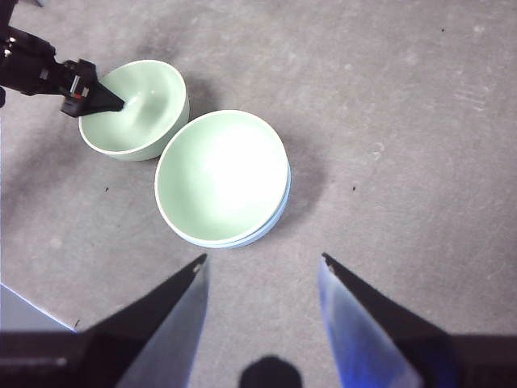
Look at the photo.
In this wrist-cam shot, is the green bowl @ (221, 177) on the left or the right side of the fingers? Left.
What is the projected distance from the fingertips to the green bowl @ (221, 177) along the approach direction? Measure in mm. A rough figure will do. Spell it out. Two hundred seventy-one millimetres.
